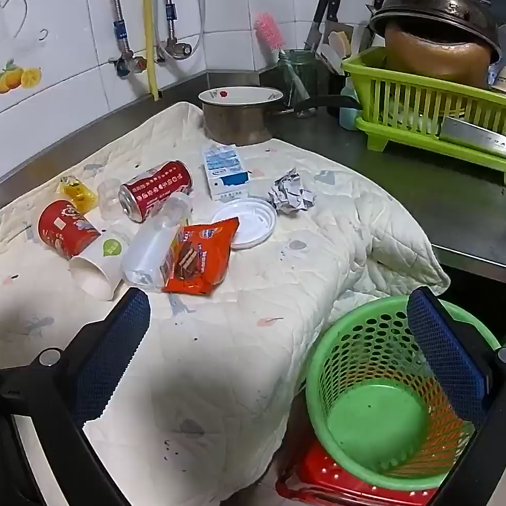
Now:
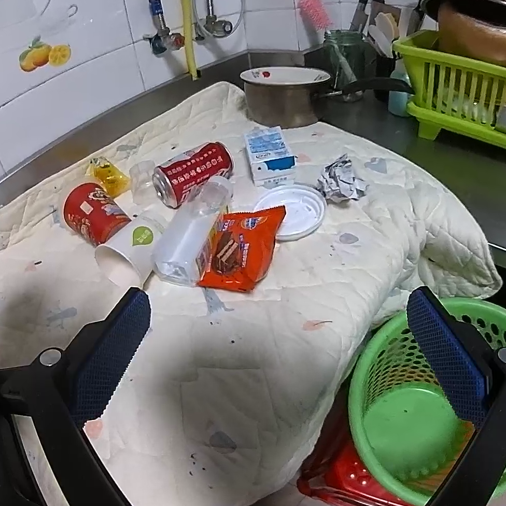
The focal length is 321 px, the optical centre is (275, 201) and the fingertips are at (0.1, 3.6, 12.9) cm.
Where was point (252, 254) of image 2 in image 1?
[210, 261]
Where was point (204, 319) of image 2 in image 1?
[169, 321]
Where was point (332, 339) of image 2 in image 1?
[284, 334]
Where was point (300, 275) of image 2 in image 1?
[254, 278]
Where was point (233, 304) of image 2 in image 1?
[194, 306]
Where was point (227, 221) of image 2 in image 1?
[187, 232]
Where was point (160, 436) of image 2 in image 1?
[136, 427]
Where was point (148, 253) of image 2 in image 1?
[117, 263]
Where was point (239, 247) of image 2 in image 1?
[198, 255]
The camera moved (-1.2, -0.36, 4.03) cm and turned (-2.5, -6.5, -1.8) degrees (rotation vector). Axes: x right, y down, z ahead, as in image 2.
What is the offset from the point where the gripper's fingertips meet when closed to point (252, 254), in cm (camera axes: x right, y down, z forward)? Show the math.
Same point in image 1: (210, 261)
Lens distortion: too large to triangulate
Depth ≈ 32.2 cm
Right of the camera = (x - centre x) · depth / focal length = (252 - 275) · 32.2 / 321 = -2.3 cm
Down from the camera = (y - centre y) · depth / focal length = (254 - 201) · 32.2 / 321 = 5.3 cm
Offset = (right, down, depth) - fingertips = (-2.3, 5.3, 32.2) - (0.1, 3.6, 12.9) = (-2.4, 1.7, 19.3) cm
Between the fingers? no
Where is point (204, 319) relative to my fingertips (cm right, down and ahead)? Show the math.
Same point in image 1: (169, 321)
Lens distortion: too large to triangulate
Depth ≈ 30.5 cm
Right of the camera ≈ -7.2 cm
Down from the camera ≈ 12.1 cm
Offset = (right, down, depth) - fingertips = (-7.2, 12.1, 30.5) - (0.1, 3.6, 12.9) = (-7.3, 8.5, 17.6) cm
Between the fingers? no
